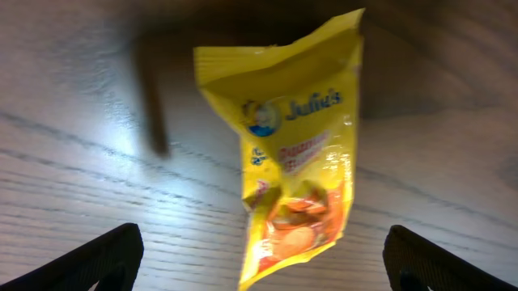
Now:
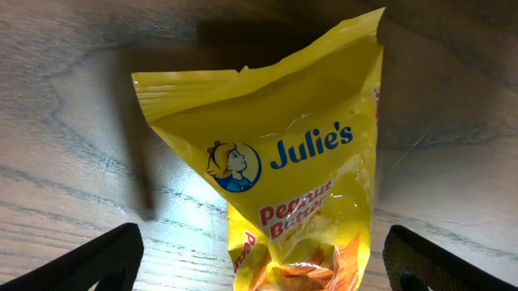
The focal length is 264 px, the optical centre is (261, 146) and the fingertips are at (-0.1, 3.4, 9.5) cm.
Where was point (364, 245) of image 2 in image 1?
[348, 190]
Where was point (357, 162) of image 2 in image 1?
[343, 120]
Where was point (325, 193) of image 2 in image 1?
[322, 142]
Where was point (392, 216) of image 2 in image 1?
[368, 172]
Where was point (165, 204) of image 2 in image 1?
[176, 157]
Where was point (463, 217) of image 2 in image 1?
[417, 172]
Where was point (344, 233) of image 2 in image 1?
[333, 179]
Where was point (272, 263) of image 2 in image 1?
[283, 198]
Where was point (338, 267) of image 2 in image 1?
[329, 207]
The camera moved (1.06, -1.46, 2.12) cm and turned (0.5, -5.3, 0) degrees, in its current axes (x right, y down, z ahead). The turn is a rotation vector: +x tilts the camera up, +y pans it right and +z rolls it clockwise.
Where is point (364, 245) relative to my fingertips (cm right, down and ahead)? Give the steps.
In image 1: (348, 190)
Lens distortion: small
Corrected for the turn = (348, 190) rotated by (-0.5, 5.3, 0) degrees = (376, 194)
Disparity in y = 194 - 245 = -51 px
Pixels from centre = 194 - 146 = 48 px
Depth = (focal length * move down - pixels from centre * move ahead) / disparity = (264 * (-1.46) - 48 * 2.12) / (-51) = (-385.44 - 101.76) / (-51) = -487.2 / (-51) = 9.6 cm
Right of the camera = (x - centre x) * depth / focal length = (364 - 261) * 9.6 / 264 = 3.7 cm
Down from the camera = (y - centre y) * depth / focal length = (245 - 146) * 9.6 / 264 = 3.6 cm
Offset = (right, down, depth) - fingertips = (3.7, 3.6, 9.6) - (-0.1, 3.4, 9.5) = (3.8, 0.2, 0.1) cm
Between the fingers? maybe
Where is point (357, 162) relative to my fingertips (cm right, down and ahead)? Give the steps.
In image 1: (343, 120)
Lens distortion: small
Corrected for the turn = (343, 120) rotated by (-0.5, 5.3, 0) degrees = (371, 121)
Disparity in y = 121 - 162 = -41 px
Pixels from centre = 121 - 146 = -25 px
Depth = (focal length * move down - pixels from centre * move ahead) / disparity = (264 * (-1.46) - (-25) * 2.12) / (-41) = (-385.44 - (-53)) / (-41) = -332.44 / (-41) = 8.1 cm
Right of the camera = (x - centre x) * depth / focal length = (357 - 261) * 8.1 / 264 = 2.9 cm
Down from the camera = (y - centre y) * depth / focal length = (162 - 146) * 8.1 / 264 = 0.5 cm
Offset = (right, down, depth) - fingertips = (2.9, 0.5, 8.1) - (-0.1, 3.4, 9.5) = (3.0, -2.9, -1.4) cm
Between the fingers? no
